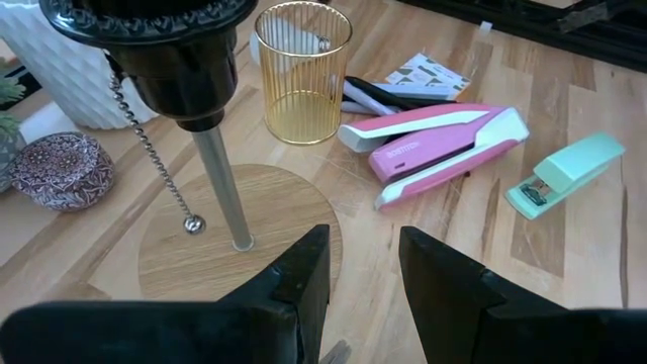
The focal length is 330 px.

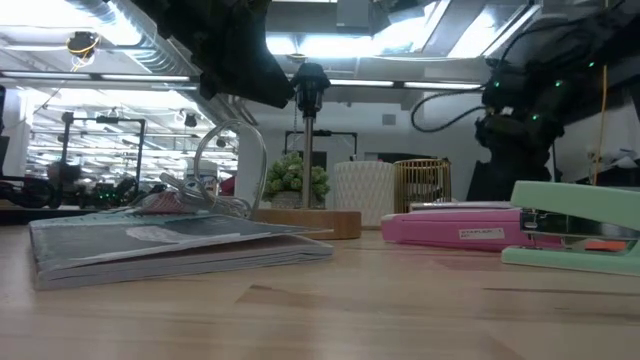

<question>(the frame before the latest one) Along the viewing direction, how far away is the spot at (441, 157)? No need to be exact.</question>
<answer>292 millimetres</answer>
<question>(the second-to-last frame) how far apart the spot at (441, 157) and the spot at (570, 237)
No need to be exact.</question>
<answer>138 millimetres</answer>
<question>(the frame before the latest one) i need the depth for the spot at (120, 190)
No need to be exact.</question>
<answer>284 millimetres</answer>
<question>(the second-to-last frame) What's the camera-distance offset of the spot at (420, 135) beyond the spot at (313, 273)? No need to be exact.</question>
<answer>221 millimetres</answer>
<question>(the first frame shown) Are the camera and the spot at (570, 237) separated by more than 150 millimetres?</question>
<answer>Yes</answer>
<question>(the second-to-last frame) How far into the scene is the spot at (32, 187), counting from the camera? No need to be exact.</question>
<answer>237 millimetres</answer>
